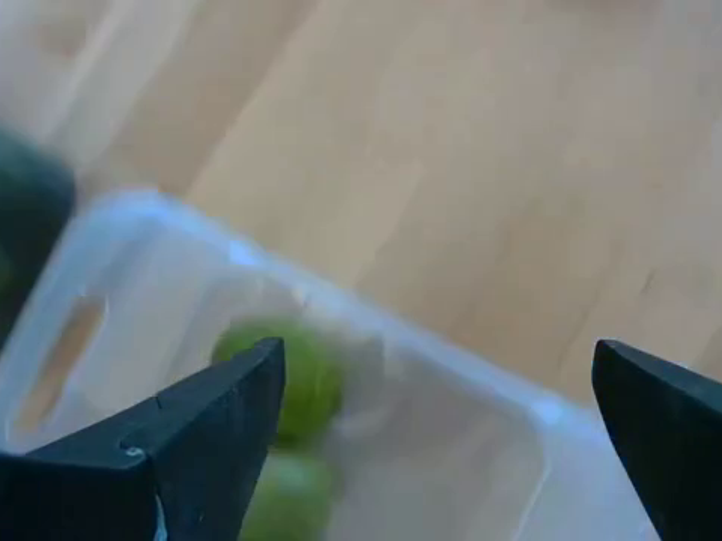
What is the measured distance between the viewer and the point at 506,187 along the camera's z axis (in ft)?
0.707

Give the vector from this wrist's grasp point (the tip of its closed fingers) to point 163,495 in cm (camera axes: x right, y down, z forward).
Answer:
(-4.1, 1.0, -4.3)

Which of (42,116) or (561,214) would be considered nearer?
(561,214)

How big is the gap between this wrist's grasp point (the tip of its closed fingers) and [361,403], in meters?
0.115

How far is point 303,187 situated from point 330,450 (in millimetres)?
120

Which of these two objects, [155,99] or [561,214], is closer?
[561,214]

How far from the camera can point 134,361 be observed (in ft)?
0.761

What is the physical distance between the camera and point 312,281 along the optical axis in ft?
0.734

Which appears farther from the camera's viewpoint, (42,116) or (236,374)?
(42,116)

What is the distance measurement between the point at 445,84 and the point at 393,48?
30 mm

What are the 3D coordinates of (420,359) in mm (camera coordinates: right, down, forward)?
(26, 40, 215)

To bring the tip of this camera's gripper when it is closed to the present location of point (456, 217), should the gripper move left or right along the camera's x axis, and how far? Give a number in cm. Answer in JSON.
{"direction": "right", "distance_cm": 2.9}

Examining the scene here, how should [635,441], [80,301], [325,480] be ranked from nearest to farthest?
[635,441]
[325,480]
[80,301]

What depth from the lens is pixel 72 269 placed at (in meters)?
0.240

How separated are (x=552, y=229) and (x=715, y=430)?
15.7 cm

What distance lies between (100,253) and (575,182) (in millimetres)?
224

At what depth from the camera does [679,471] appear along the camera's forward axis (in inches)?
2.82

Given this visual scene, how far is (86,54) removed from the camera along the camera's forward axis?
0.814 feet

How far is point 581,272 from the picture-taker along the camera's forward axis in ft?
0.684

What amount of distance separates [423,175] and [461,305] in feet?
0.202

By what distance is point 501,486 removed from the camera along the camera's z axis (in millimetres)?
206

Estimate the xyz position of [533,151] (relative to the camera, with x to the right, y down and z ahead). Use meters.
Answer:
(0.077, -0.053, 0.215)

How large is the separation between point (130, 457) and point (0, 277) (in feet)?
0.712

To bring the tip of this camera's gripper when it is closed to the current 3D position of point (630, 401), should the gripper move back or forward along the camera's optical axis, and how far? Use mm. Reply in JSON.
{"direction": "back", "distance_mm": 26}

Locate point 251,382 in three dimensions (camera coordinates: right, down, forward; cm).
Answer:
(-2.1, 2.1, 9.3)

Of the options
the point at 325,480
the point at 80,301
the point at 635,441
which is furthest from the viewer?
the point at 80,301

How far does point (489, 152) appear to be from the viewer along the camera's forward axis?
21.8cm
